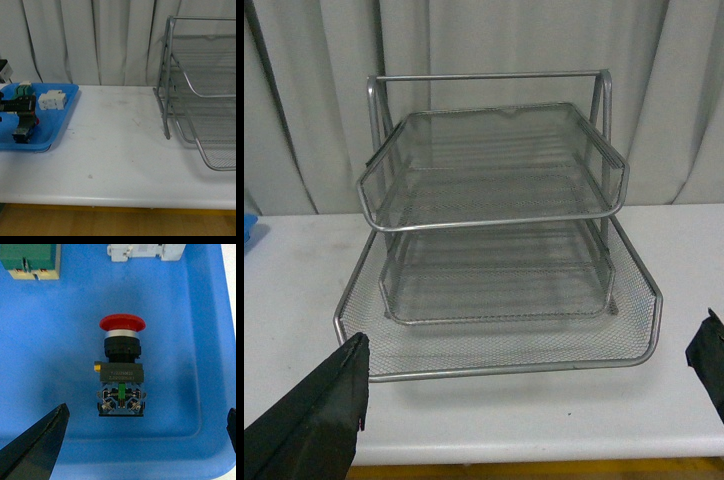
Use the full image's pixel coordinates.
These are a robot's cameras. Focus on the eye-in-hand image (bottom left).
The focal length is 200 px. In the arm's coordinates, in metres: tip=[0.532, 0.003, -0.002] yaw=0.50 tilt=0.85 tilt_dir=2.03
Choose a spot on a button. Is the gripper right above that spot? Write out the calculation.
Button: at (120, 371)
Going straight down, the gripper lands at: (135, 412)
Gap right in the picture: about -0.012 m
Gap up in the picture: about 0.027 m
Picture right, in the arm's axes = (cos(yaw), sin(yaw)) = (cos(0.50), sin(0.50)) = (0.878, 0.479)
Picture up, in the arm's axes = (-sin(yaw), cos(yaw)) = (-0.479, 0.878)
Move = gap right * picture right + gap up * picture up = -0.012 * (0.878, 0.479) + 0.027 * (-0.479, 0.878) = (-0.023, 0.018) m
Goal = tip + move = (0.532, 0.003) + (-0.023, 0.018) = (0.509, 0.021) m
Distance to move = sqrt((-0.023)^2 + 0.018^2) = 0.029 m
Lined up (within 0.02 m)? 0.029 >= 0.02, so no
